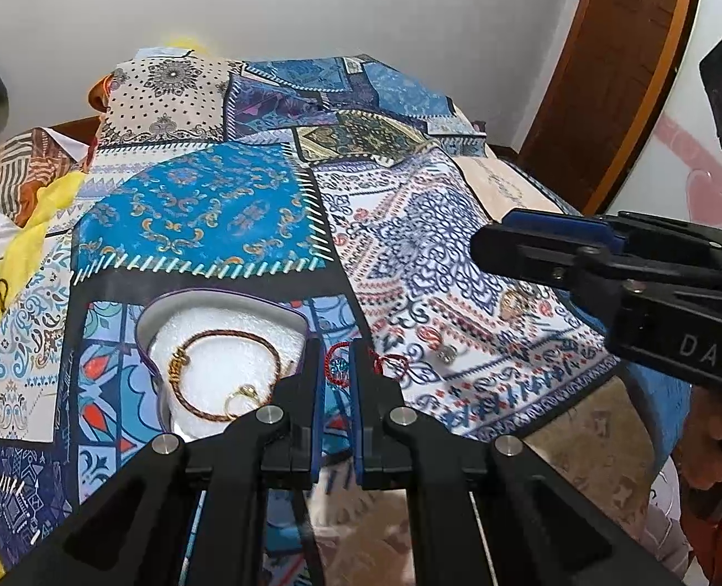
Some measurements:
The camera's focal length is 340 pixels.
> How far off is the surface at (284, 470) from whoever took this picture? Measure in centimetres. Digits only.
6.9
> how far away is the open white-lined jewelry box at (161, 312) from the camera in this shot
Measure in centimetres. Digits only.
17.7
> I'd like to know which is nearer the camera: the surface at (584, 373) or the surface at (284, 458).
surface at (284, 458)
